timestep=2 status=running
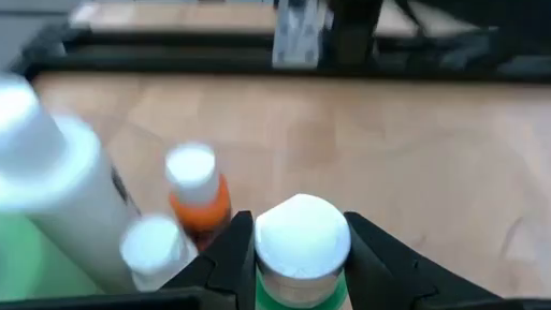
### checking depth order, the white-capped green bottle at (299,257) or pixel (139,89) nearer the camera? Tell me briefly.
Looks like the white-capped green bottle at (299,257).

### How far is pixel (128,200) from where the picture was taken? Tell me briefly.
It's roughly 15.9 cm from the lens.

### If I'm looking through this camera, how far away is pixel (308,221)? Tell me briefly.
Roughly 9.3 cm.

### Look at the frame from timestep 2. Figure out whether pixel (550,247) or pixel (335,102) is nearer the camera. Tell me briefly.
I'd say pixel (550,247).

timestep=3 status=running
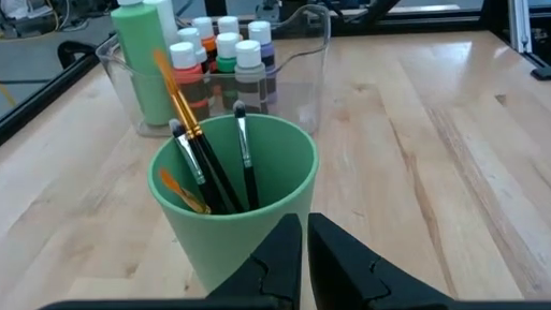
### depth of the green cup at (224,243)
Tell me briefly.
The green cup at (224,243) sits about 15.7 cm away.

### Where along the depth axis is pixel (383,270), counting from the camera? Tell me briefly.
Depth: 6.8 cm.

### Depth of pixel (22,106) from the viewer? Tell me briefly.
About 49.0 cm from the camera.

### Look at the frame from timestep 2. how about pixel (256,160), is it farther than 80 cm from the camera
no

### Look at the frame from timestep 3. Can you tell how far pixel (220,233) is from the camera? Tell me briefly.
It's roughly 15.2 cm from the lens.

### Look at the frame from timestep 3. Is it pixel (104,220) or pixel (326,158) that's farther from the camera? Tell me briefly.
Pixel (326,158) sits farther back.

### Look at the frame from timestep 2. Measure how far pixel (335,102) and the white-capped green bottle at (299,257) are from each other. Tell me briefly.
Around 31.0 cm, point to point.

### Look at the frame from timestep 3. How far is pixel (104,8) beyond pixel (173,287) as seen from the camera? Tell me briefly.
410.0 cm more distance.

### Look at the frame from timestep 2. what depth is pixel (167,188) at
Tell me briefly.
I'd estimate 30.7 cm.

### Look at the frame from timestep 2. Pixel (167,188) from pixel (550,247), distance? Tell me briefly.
The distance is about 31.1 cm.

